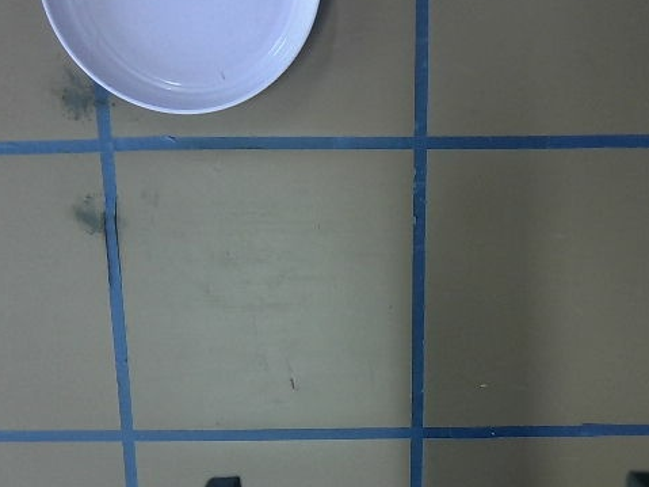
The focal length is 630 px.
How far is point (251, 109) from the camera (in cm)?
47.8
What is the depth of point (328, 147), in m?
0.485
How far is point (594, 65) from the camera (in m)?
0.476
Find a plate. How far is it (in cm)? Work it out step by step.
Location: (182, 23)
Endpoints: (52, 25), (312, 25)
Size in pixels = 312 - 52 = 260 px
Real size ~ 18.2 cm
Depth = focal length * real size / size in pixels = 630 * 18.2 / 260 = 44.1 cm
